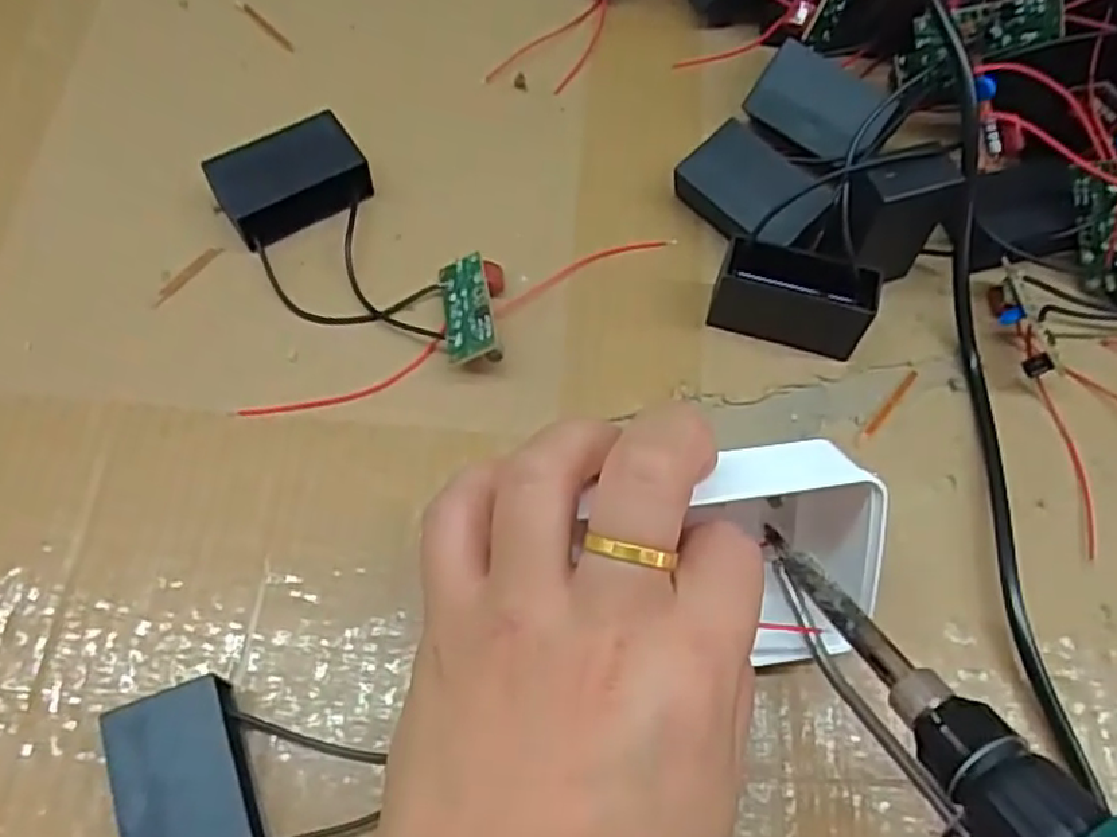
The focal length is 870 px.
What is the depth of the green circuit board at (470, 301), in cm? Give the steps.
Edge pixels: (456, 260), (475, 360)
Physical size ≈ 3.3 cm
Apparent size = √((475 − 456)² + (360 − 260)²) = 102 px
Distance from the camera = focal length × physical size ÷ apparent size = 870 × 3.3 ÷ 102 = 28.1 cm
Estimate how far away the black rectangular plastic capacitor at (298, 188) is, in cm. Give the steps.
Edge pixels: (221, 210), (357, 146)
Physical size ≈ 5.1 cm
Apparent size = √((357 − 221)² + (210 − 146)²) = 150 px
Distance from the camera = focal length × physical size ÷ apparent size = 870 × 5.1 ÷ 150 = 29.6 cm
